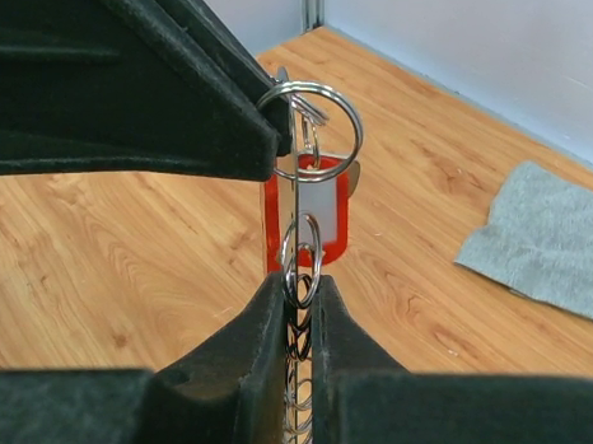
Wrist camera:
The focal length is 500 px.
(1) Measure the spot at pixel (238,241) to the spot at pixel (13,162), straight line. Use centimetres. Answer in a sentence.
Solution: The spot at pixel (238,241) and the spot at pixel (13,162) sit about 48.9 cm from each other.
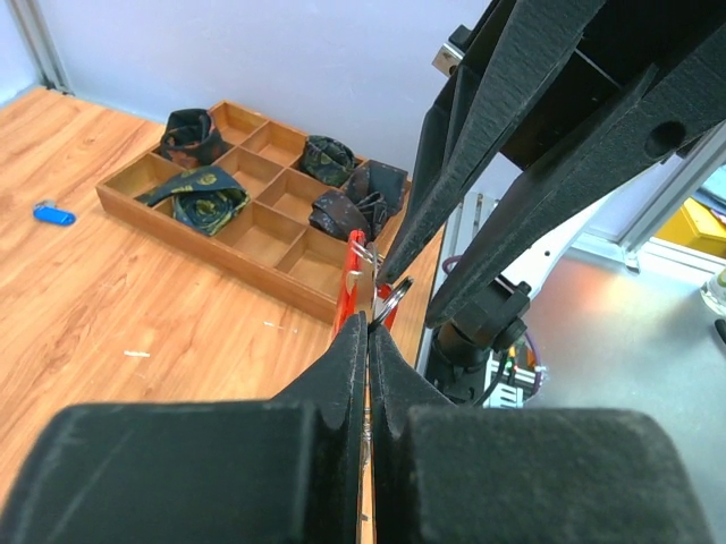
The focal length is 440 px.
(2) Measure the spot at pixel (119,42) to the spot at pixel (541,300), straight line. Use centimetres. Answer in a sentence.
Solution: The spot at pixel (119,42) and the spot at pixel (541,300) sit about 75.8 cm from each other.
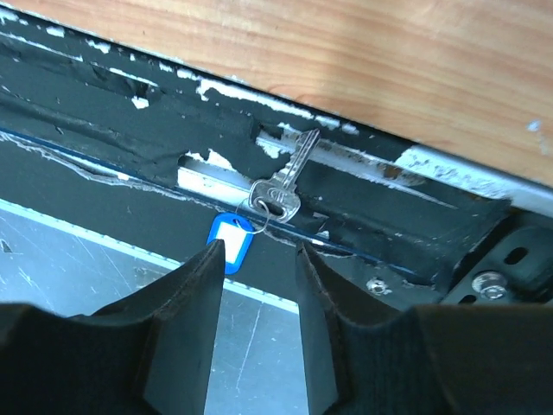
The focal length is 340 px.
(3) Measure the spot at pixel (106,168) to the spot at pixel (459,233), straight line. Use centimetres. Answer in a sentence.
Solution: The spot at pixel (106,168) and the spot at pixel (459,233) sit about 17.7 cm from each other.
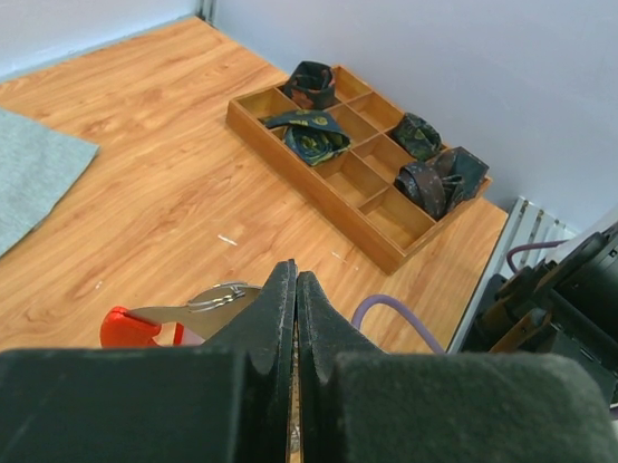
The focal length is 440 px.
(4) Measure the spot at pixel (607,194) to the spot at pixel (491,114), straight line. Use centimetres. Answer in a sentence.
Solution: The spot at pixel (607,194) and the spot at pixel (491,114) sit about 22.0 cm from each other.
